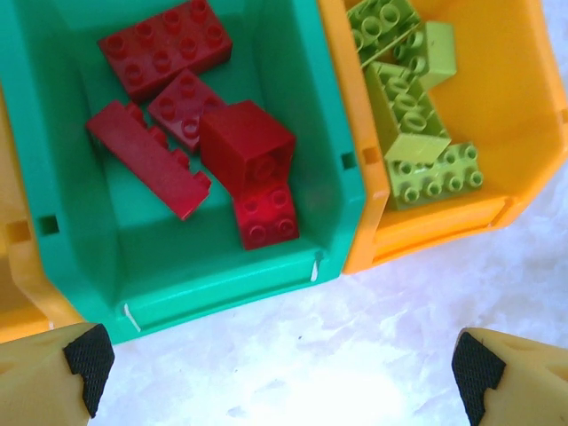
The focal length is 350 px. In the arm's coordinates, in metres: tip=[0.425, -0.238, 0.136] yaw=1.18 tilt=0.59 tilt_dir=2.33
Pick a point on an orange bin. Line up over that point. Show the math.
Orange bin: at (506, 106)
Spot straight below the gripper: (236, 297)
Gap right in the picture ≈ 0.149 m
Gap up in the picture ≈ 0.106 m
Picture right, in the arm's axes = (cos(yaw), sin(yaw)) = (cos(1.18), sin(1.18)) = (0.381, 0.925)
Picture up, in the arm's axes = (-sin(yaw), cos(yaw)) = (-0.925, 0.381)
Move = gap right * picture right + gap up * picture up = 0.149 * (0.381, 0.925) + 0.106 * (-0.925, 0.381) = (-0.041, 0.178) m
Goal = tip + move = (0.425, -0.238) + (-0.041, 0.178) = (0.384, -0.060) m
Distance to move = sqrt((-0.041)^2 + 0.178^2) = 0.183 m
Lined up before moving (within 0.02 m)? 0.183 >= 0.02, so no
